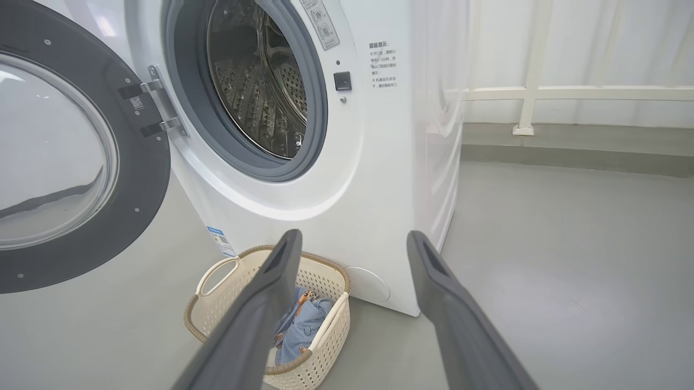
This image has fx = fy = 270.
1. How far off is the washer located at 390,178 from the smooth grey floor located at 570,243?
59.5 cm.
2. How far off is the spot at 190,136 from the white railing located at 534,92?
113.7 cm.
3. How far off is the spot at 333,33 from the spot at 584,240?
76.7 cm.
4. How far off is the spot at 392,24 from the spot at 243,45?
52.9 cm.
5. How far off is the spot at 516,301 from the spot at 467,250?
17.7 cm.
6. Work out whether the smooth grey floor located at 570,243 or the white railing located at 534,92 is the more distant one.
The white railing.
